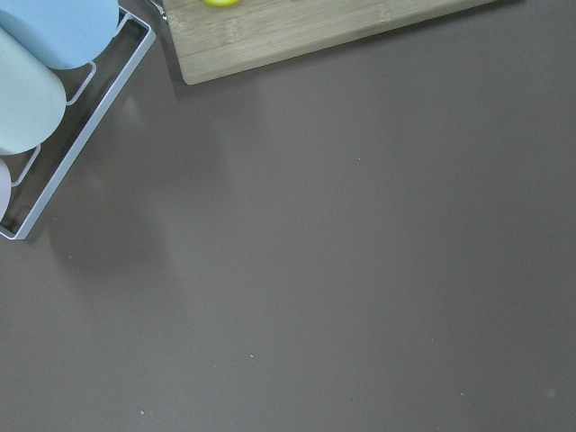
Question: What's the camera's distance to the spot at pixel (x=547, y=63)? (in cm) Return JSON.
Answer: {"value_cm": 37.9}

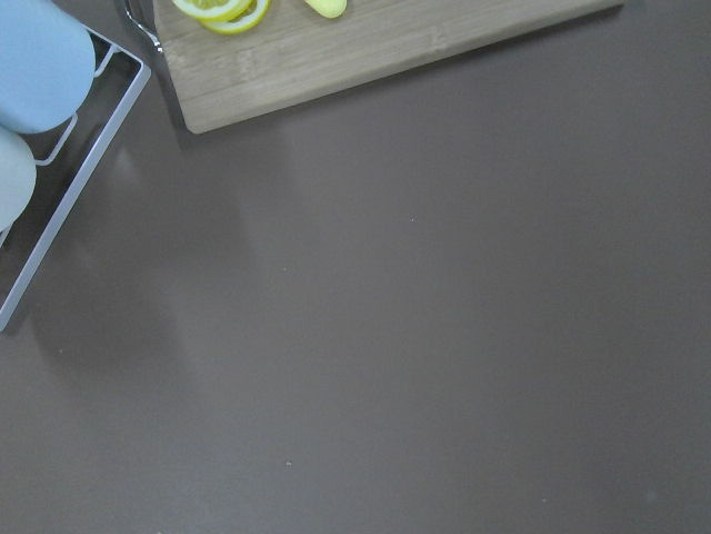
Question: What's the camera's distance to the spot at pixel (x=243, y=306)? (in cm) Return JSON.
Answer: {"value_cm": 37.7}

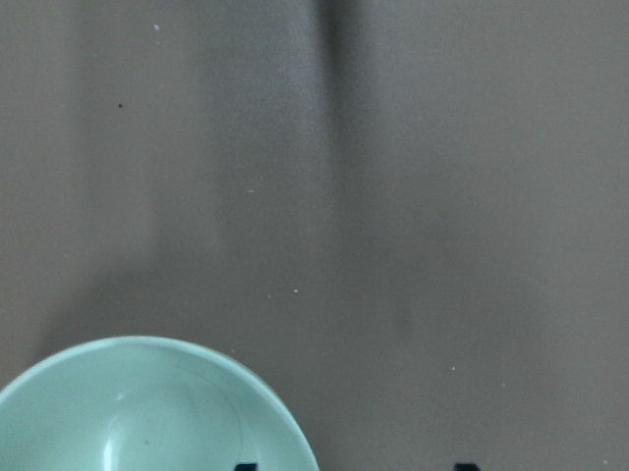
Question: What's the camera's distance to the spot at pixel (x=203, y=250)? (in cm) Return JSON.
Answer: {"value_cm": 21.9}

